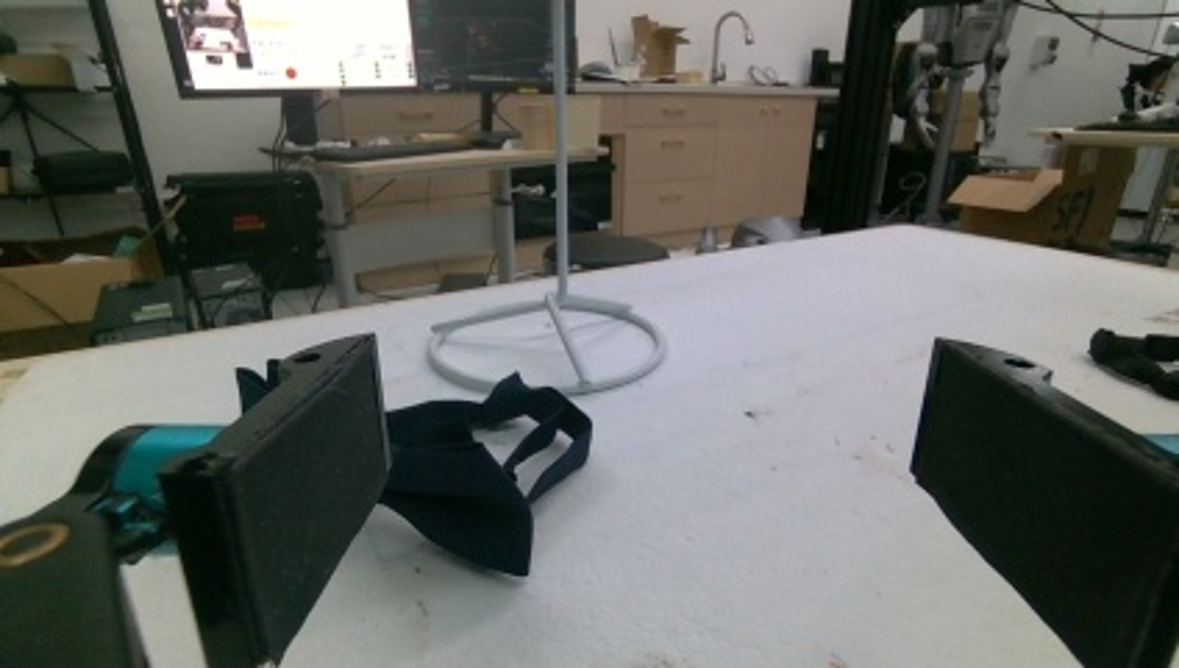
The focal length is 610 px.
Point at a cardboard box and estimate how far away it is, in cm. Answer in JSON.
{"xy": [1049, 207], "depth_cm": 194.9}
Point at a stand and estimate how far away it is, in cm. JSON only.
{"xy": [504, 313], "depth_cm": 40.2}
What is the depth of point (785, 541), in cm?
19.8
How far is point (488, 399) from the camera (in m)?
0.265
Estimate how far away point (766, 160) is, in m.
3.361
